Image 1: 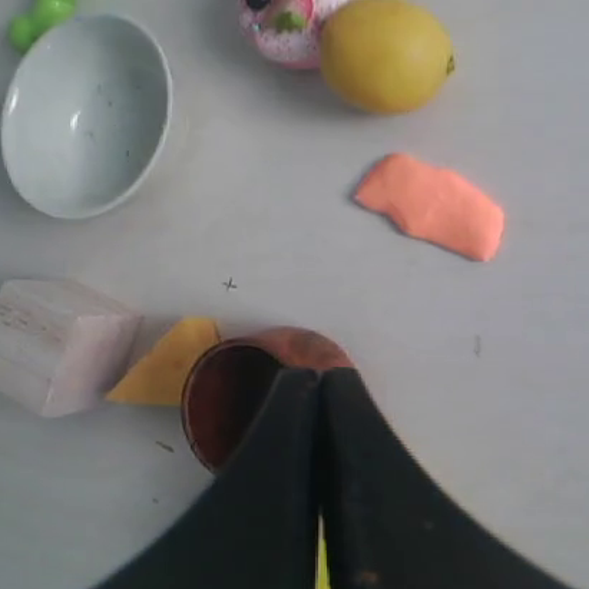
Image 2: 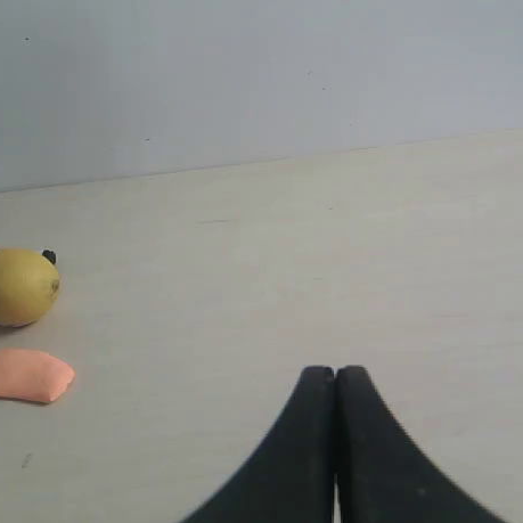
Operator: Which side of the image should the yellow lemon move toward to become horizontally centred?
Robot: right
